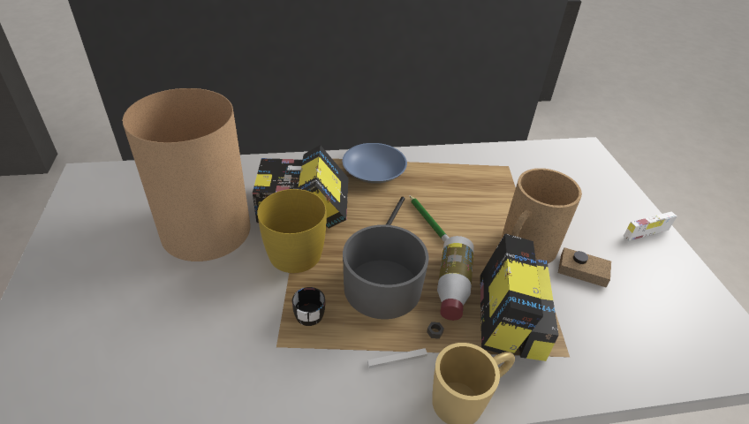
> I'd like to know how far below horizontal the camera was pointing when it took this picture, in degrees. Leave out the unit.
41
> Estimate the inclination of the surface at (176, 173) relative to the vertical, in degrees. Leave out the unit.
0
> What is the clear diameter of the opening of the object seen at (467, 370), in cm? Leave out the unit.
6.2
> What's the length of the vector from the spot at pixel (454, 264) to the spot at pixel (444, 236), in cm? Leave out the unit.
10.0
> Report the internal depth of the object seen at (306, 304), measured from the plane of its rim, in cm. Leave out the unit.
3.0
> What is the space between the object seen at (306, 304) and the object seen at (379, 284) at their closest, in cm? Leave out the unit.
3.4
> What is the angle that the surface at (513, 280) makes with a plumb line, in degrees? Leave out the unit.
80
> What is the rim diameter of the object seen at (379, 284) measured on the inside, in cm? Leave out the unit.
10.9
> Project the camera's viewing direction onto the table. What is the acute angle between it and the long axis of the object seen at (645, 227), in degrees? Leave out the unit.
67
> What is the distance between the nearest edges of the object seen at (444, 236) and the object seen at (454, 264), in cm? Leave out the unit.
2.4
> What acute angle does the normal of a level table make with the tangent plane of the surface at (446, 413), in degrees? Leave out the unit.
5
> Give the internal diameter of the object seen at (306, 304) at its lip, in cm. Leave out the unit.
4.0
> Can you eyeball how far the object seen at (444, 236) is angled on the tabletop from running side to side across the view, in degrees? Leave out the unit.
63
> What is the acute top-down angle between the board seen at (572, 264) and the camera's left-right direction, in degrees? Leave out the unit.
22
